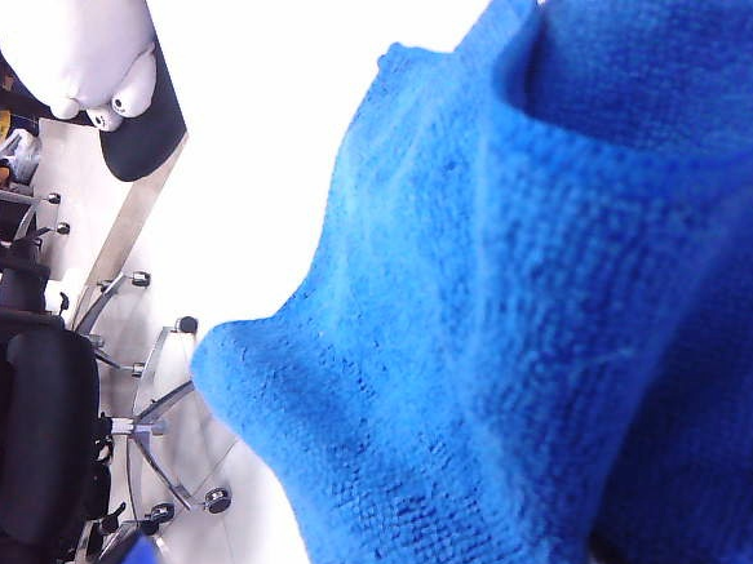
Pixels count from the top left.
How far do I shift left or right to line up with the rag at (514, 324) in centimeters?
right 2.5
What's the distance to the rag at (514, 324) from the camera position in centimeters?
9.7
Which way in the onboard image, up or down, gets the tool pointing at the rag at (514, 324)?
up
